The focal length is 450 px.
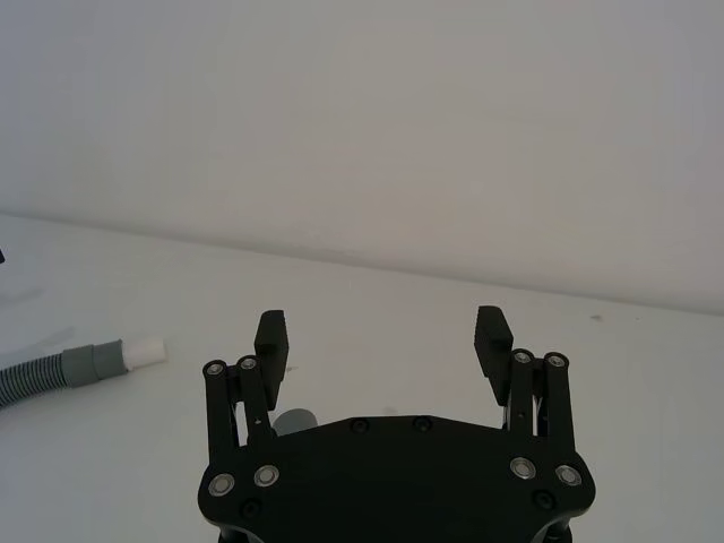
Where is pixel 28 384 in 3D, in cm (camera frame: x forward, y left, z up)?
(27.6, 21.0, -7.1)

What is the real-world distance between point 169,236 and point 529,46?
400 millimetres

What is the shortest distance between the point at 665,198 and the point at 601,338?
122mm

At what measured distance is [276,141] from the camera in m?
0.406

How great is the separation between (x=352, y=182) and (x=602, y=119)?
0.207m

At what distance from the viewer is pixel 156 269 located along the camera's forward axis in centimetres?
40.9

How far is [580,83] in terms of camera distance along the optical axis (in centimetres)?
32.3

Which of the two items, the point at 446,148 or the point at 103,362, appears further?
the point at 446,148

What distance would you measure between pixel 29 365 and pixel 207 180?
0.232 m

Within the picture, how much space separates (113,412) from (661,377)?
37.7cm

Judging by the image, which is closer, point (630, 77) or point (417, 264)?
point (630, 77)

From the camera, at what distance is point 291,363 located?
318mm

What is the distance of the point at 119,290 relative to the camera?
380 mm

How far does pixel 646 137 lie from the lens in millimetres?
330

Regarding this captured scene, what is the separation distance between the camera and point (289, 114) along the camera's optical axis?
390mm

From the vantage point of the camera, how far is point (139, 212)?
0.486 metres

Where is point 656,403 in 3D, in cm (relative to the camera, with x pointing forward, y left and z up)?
(30.1, -20.0, -9.0)

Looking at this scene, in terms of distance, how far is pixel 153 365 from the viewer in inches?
12.23

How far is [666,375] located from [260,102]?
391 millimetres

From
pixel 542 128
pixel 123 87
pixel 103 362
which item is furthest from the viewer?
pixel 123 87

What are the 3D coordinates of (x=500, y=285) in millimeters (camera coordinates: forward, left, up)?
(411, -126, -13)

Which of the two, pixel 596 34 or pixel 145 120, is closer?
pixel 596 34

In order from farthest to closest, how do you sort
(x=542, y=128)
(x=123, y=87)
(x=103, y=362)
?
(x=123, y=87) > (x=542, y=128) > (x=103, y=362)
